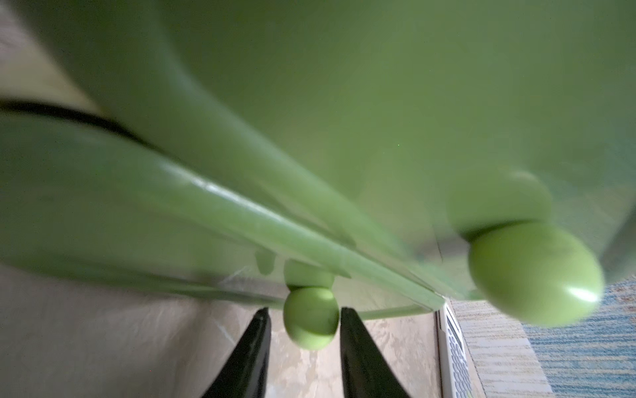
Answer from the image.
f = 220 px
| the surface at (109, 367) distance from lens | 72 millimeters |
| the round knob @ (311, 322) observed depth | 85 millimeters |
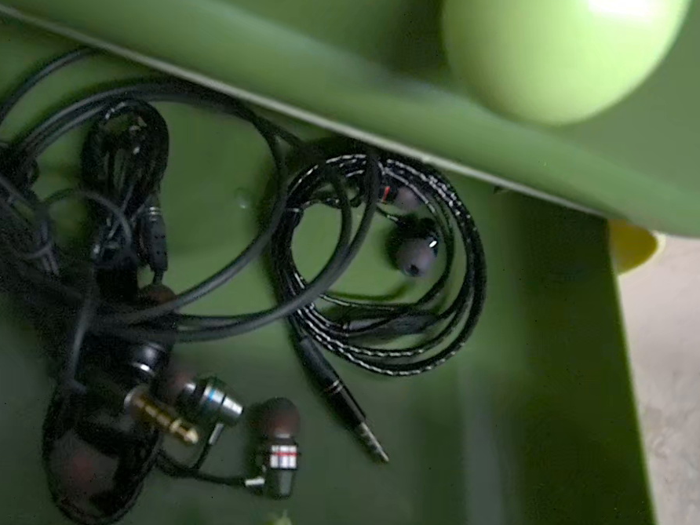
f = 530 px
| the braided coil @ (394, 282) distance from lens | 168 millimeters |
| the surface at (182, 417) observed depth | 117 millimeters |
